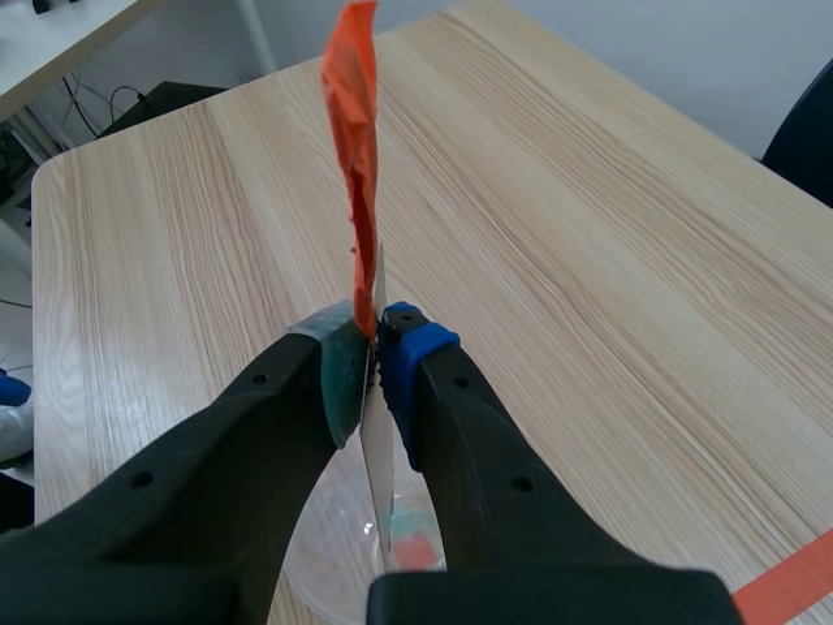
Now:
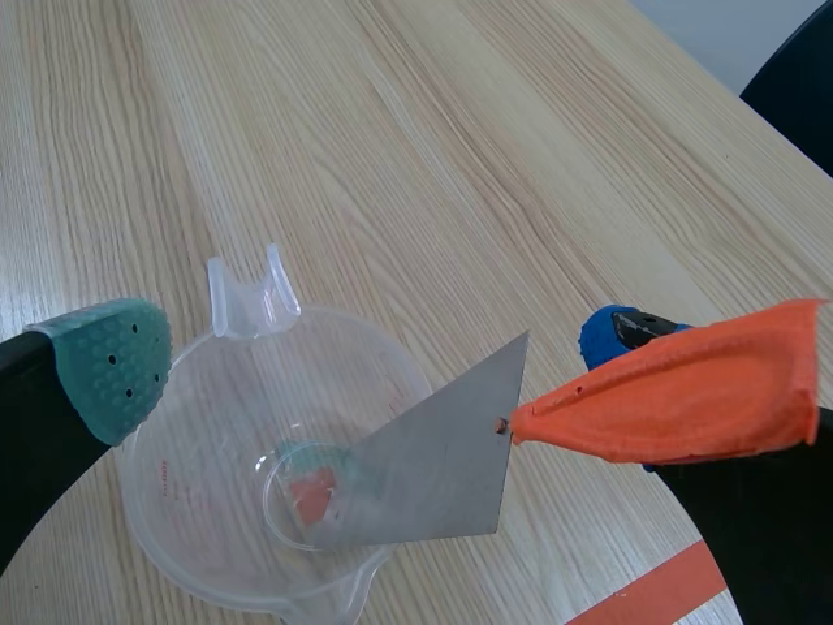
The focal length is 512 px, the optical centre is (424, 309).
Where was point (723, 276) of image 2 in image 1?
[754, 332]
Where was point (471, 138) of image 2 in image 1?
[514, 235]
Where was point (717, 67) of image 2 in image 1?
[752, 112]
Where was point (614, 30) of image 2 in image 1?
[632, 117]
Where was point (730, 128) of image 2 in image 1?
[750, 191]
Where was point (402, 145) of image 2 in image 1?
[456, 249]
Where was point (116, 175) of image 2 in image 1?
[236, 304]
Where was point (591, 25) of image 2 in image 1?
[610, 116]
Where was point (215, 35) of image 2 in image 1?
[298, 178]
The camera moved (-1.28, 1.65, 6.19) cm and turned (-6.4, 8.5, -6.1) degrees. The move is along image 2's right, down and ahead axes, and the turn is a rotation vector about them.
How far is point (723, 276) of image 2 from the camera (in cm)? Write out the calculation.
Match in image 1: (754, 332)
Lens distortion: small
With the camera's turn undone = (754, 332) rotated by (6.4, -8.5, 6.1) degrees = (654, 304)
Parallax in x = 654 - 723 = -69 px
Pixels from centre = 654 - 424 = 230 px
Depth = (focal length · move right - pixels from centre · move ahead) / parallax = (512 · (-1.28) - 230 · 6.19) / (-69) = (-655.36 - 1423.7) / (-69) = -2079.06 / (-69) = 30.1 cm
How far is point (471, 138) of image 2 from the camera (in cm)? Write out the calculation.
Match in image 1: (514, 235)
Lens distortion: small
With the camera's turn undone = (514, 235) rotated by (6.4, -8.5, 6.1) degrees = (449, 183)
Parallax in y = 183 - 138 = 45 px
Pixels from centre = 183 - 309 = -126 px
Depth = (focal length · move down - pixels from centre · move ahead) / parallax = (512 · 1.65 - (-126) · 6.19) / 45 = (844.8 - (-779.94)) / 45 = 1624.74 / 45 = 36.1 cm
